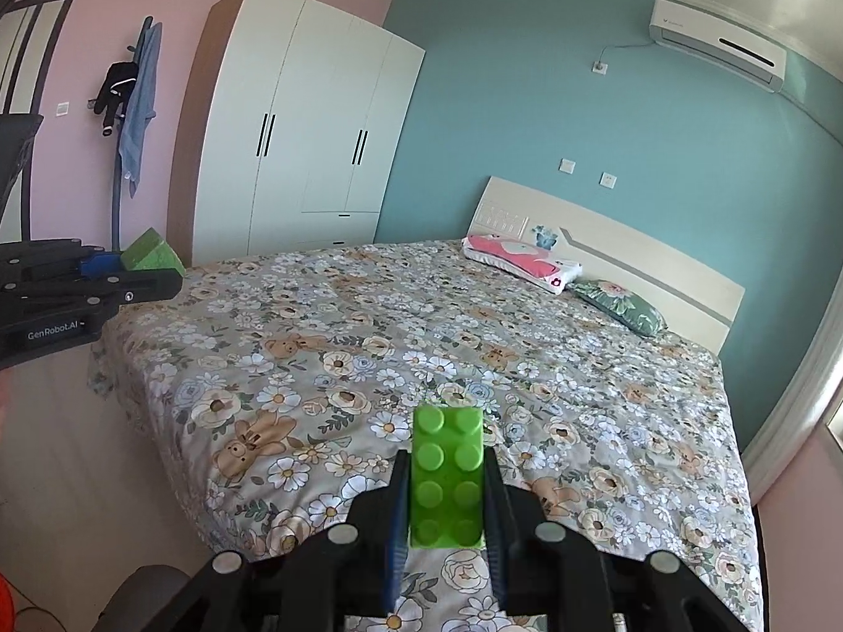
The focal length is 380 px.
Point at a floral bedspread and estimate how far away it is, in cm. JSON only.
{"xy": [274, 385], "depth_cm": 66.8}
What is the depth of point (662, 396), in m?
1.152
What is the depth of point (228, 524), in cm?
47.6
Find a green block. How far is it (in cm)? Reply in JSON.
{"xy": [446, 458], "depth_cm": 10.6}
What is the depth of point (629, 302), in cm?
176.8
